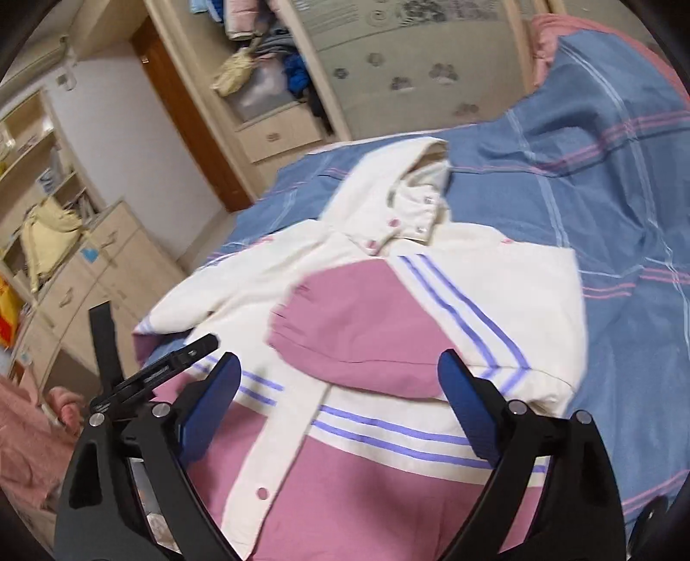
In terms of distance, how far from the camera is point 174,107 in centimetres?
148.3

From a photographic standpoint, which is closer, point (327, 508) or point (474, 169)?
point (327, 508)

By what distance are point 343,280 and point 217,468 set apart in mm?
285

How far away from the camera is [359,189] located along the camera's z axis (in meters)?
0.466

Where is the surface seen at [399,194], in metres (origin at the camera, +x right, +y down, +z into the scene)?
(0.096, -0.145, 0.416)

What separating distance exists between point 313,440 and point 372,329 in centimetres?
13.2

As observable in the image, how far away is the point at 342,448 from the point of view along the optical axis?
0.221 meters

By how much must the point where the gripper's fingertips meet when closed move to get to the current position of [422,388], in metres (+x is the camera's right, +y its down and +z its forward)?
(0.071, 0.057, 0.084)

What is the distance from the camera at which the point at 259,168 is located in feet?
4.229

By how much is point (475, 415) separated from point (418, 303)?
0.194 metres

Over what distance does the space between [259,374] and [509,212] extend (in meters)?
0.468

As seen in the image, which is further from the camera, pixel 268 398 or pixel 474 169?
pixel 474 169

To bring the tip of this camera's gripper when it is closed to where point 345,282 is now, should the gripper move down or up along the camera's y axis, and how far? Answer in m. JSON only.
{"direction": "up", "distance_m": 0.037}

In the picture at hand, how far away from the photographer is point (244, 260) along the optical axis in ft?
1.563

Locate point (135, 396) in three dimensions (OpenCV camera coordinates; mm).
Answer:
(-181, 100, 165)

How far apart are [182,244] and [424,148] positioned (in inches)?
79.61

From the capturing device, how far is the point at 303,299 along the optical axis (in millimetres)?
322

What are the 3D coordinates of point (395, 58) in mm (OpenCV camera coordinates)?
(194, -800, 681)

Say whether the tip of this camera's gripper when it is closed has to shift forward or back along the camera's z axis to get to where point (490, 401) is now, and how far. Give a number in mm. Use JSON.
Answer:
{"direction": "back", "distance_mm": 57}

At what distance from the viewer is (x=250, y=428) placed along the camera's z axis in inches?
10.43

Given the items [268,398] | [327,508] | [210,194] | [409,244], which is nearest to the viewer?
[327,508]

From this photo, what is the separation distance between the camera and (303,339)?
29.0cm

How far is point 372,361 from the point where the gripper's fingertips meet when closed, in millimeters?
125

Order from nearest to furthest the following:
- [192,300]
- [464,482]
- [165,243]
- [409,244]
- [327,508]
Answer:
[464,482]
[327,508]
[409,244]
[192,300]
[165,243]

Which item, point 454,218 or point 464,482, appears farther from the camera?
point 454,218

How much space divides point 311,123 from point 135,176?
4.797 feet

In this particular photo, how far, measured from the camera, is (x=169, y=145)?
5.409 feet
